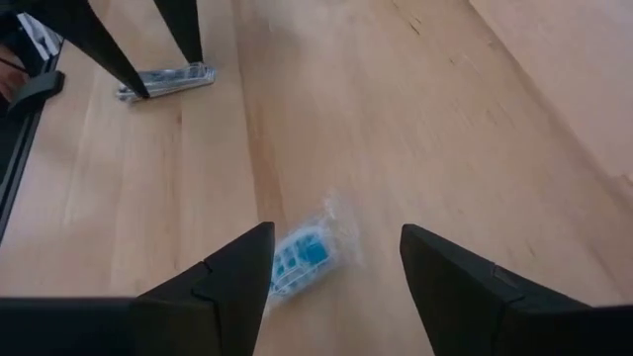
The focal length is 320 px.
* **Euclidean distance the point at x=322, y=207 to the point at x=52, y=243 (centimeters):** 18
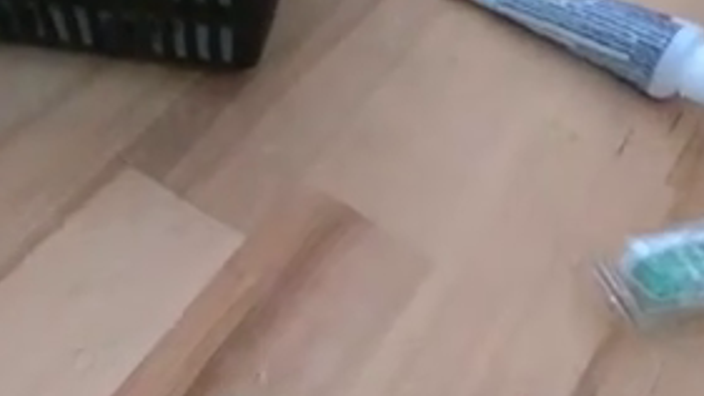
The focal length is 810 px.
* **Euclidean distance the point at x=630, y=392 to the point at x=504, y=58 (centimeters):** 12
